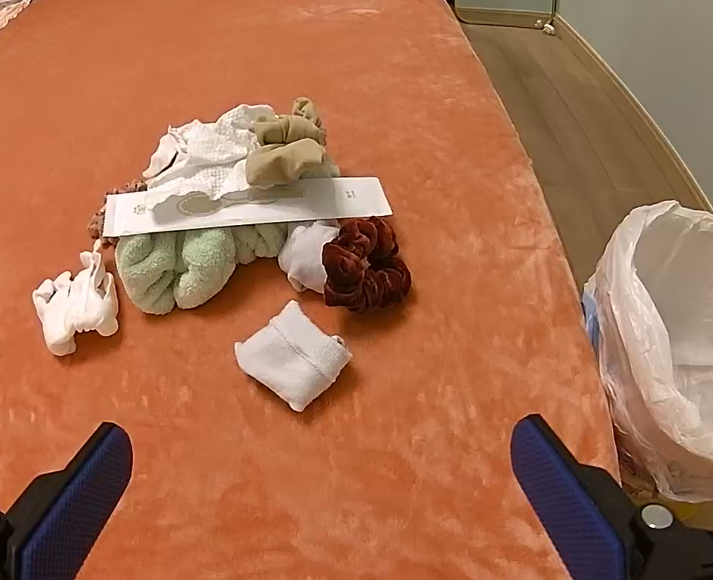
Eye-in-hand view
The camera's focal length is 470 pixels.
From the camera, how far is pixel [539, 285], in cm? 35.4
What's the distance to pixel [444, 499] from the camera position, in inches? 10.2
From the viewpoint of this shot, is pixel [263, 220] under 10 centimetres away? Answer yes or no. no
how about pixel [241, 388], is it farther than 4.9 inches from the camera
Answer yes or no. yes
